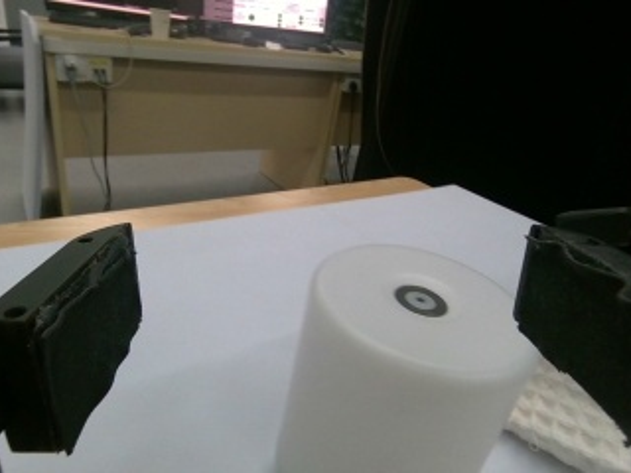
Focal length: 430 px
Q1. Relative to the camera, is the point at (34,28) farther off than the cylinder at (399,363)?
A1. Yes

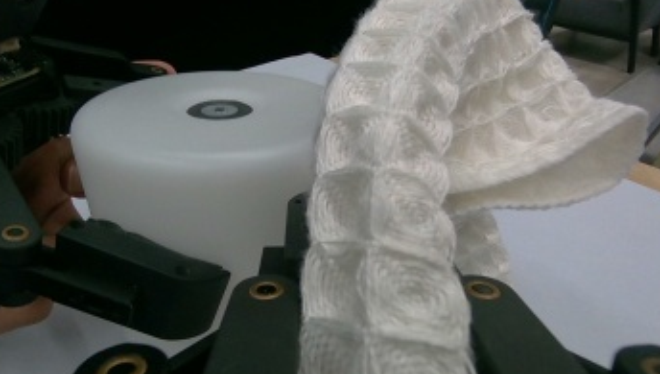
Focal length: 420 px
Q2. Relative to the camera, is the cloth at (398,261) farther off than the cup at (188,165)?
A2. No

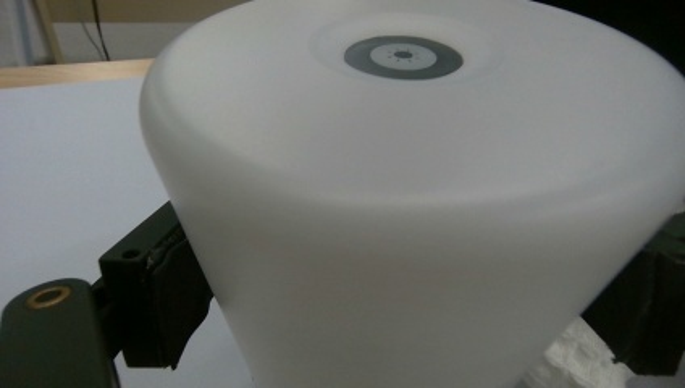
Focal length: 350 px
Q3. Relative to the camera, is the point at (655,341) farther off than the point at (209,160)?
A3. Yes

